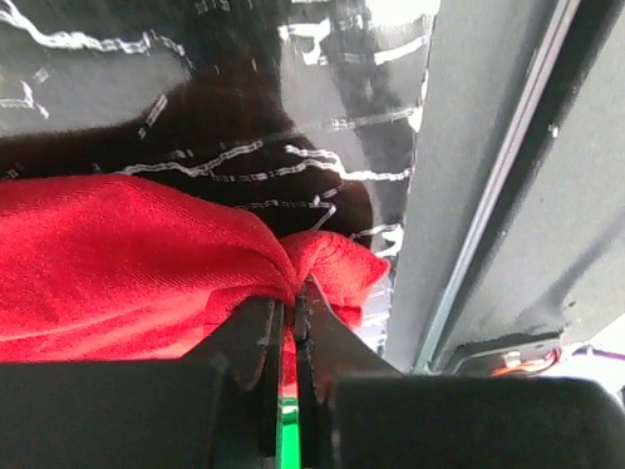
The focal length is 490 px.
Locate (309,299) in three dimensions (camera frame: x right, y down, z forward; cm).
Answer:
(-0.1, 1.5, 11.7)

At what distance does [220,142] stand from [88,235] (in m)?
0.045

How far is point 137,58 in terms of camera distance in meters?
0.100

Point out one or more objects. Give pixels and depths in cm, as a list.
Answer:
- red cloth (83, 257): 13.5 cm
- metal rail (508, 144): 15.3 cm

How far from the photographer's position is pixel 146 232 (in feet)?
0.439

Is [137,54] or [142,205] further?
[142,205]

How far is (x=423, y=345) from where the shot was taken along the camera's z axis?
0.344m

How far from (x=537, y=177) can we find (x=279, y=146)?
94mm

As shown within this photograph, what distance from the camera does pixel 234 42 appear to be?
10.1cm

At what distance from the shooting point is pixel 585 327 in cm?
34.9

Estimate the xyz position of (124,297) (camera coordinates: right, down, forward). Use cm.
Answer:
(-5.4, 1.8, 14.0)

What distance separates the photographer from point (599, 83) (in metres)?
0.132

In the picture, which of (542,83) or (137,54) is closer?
(137,54)

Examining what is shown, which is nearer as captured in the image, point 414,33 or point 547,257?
point 414,33

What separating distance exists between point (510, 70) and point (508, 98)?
0.010 metres

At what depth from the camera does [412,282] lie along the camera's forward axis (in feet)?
0.770

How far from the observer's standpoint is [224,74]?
10.8 cm

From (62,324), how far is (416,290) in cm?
16.1
